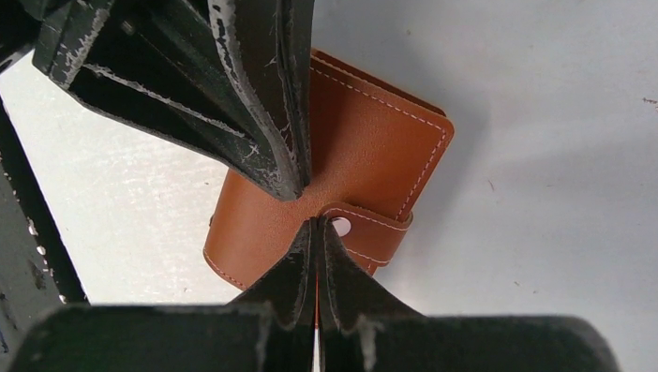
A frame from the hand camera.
Operator: Tell me how far into the scene the spot at pixel (485, 236) sits, measured from the camera.
Robot: 0.176 m
Operator: Find the depth of the spot at pixel (456, 289).
Robot: 0.188 m
Operator: Give me the depth of the spot at pixel (97, 190).
Robot: 0.207 m
Operator: What margin of depth does the spot at pixel (11, 349) have over the spot at pixel (175, 295)?
Robot: 0.039 m
